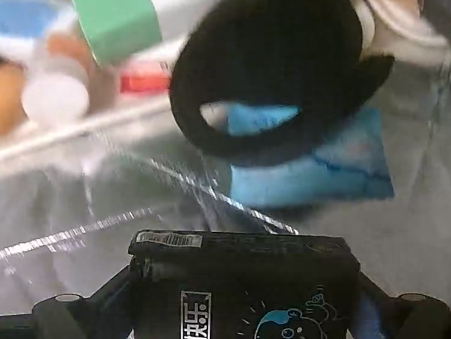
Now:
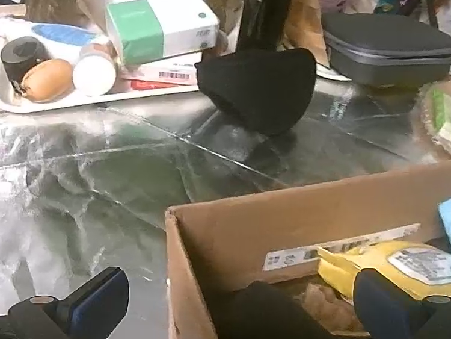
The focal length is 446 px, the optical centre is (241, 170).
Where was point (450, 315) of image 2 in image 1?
on the gripper
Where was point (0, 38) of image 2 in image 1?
out of view
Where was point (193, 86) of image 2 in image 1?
hidden
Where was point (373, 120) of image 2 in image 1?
out of view
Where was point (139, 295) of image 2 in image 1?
out of view
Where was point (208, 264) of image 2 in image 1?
out of view
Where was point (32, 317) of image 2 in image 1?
on the gripper
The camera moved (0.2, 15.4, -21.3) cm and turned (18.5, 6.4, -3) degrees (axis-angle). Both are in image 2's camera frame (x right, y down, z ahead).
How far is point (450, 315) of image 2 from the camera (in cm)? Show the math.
Match in image 1: it moves with the camera, so can't triangulate
Depth ≈ 8.8 cm
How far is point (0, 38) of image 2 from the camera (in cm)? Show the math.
Match in image 1: out of view, so can't triangulate
Depth ≈ 58.3 cm
